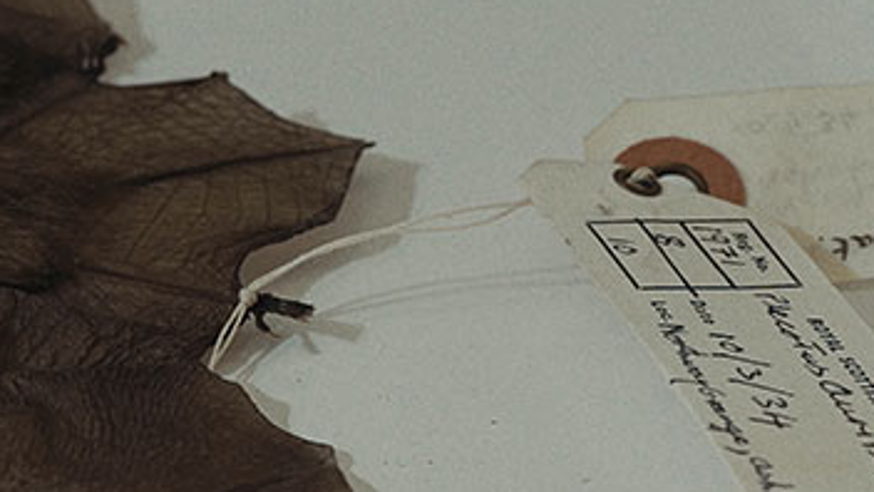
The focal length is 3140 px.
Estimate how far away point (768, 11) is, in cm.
46.4
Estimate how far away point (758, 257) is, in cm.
39.2
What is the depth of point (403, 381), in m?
0.39
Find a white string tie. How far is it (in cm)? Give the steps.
Pixel: (348, 242)
Edge pixels: (207, 354), (525, 200)
Size in the image = √((525 - 207)² + (354 - 200)²) = 353 px
Physical size ≈ 4.7 cm
Distance = focal length · physical size / size in the image = 3140 · 4.7 / 353 = 41.8 cm
